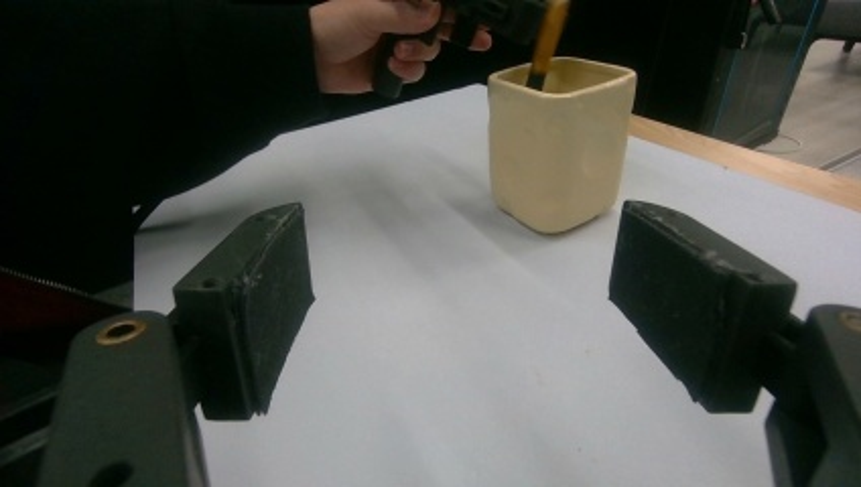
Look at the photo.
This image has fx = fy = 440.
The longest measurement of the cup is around 5 inches.
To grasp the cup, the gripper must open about 4 inches.
